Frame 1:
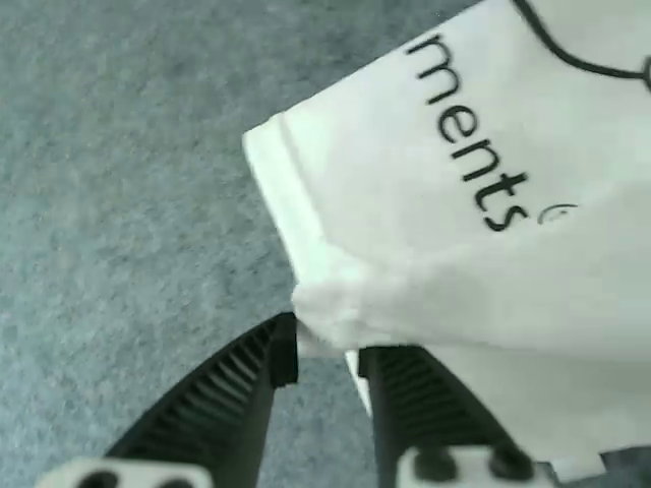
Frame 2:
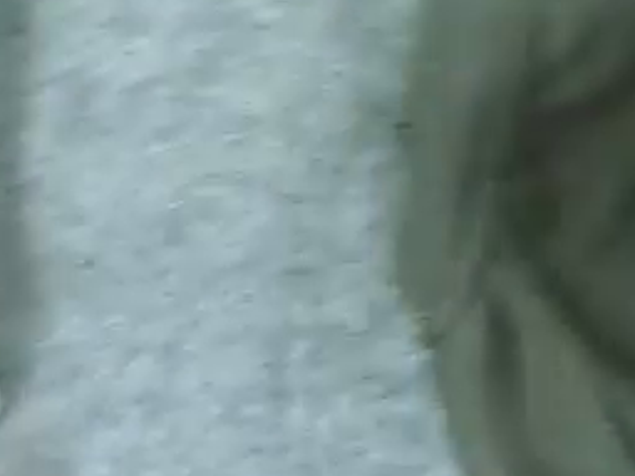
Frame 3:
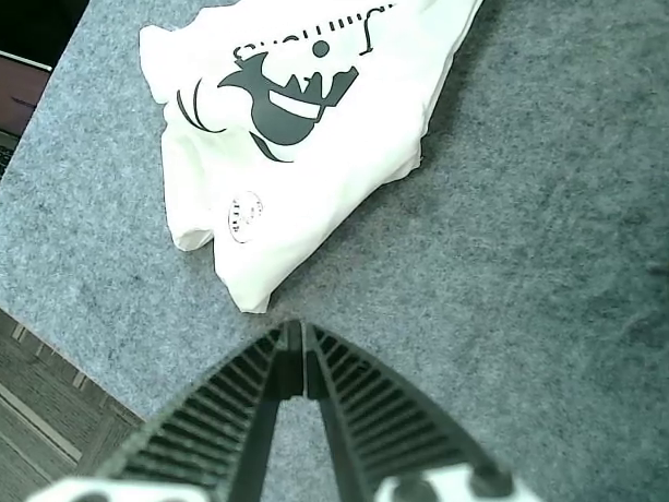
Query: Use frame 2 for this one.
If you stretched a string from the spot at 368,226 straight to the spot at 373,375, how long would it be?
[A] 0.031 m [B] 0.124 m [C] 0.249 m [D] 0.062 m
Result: A
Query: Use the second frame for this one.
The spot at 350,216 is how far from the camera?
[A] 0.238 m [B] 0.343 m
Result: A
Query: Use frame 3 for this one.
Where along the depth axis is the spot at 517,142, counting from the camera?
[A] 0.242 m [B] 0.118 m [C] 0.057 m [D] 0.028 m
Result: A
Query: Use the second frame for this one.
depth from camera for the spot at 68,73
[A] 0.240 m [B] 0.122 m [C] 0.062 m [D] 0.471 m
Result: A
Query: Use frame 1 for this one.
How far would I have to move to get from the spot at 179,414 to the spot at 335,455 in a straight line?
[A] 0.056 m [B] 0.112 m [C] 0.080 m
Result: C
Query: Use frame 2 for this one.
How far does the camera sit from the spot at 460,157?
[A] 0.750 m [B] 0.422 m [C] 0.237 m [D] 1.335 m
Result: C
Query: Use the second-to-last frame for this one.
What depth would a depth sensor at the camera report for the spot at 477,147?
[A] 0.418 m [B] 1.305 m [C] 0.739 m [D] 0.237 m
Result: D
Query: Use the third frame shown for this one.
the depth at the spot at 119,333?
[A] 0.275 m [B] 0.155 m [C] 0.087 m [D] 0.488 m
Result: A
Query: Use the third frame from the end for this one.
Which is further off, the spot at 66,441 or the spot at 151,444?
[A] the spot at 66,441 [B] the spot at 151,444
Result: A
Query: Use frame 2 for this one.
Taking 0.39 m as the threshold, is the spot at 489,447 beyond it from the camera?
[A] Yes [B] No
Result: B
